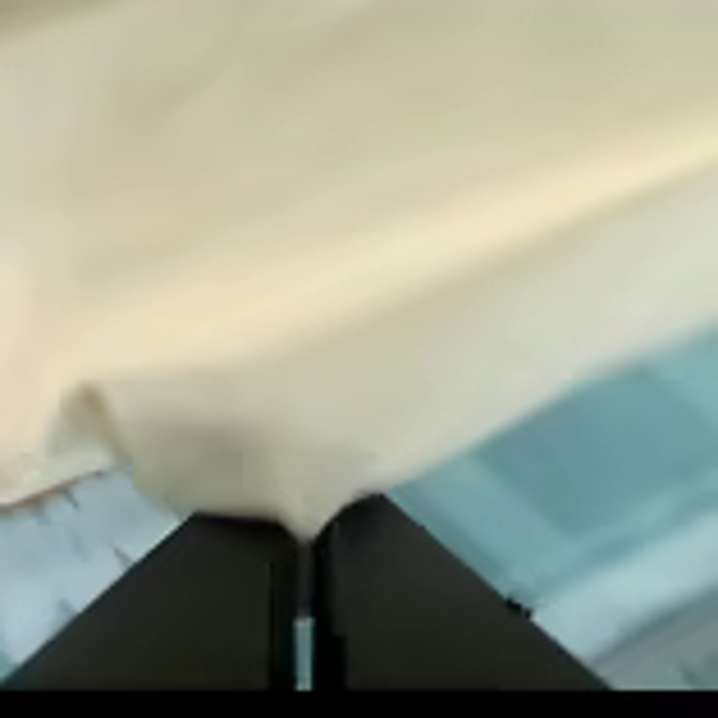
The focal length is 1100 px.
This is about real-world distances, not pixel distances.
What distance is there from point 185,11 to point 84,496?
0.11 metres

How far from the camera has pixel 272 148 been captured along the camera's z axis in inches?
8.29

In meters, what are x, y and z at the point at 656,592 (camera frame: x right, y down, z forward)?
(0.118, 0.093, 0.444)

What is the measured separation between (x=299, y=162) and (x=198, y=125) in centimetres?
2.3

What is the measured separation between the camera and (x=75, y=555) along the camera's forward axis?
0.25m

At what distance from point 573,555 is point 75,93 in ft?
0.87

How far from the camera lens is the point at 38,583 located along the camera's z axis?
0.803 feet

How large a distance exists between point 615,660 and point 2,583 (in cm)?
29.0

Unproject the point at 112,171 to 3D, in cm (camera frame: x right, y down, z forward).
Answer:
(-4.5, -3.4, 19.6)

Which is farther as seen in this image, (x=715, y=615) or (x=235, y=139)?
(x=715, y=615)

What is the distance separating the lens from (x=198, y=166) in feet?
0.67

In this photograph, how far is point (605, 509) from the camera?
386 millimetres

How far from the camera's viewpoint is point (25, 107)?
0.18 m

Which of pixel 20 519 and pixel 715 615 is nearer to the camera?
pixel 20 519

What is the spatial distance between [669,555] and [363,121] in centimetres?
27.7

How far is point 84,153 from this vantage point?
19.1 cm

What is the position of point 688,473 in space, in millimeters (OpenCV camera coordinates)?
(120, 42, 407)

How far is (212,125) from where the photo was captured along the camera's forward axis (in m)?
0.20

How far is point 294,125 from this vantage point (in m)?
0.21

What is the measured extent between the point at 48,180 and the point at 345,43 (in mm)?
61
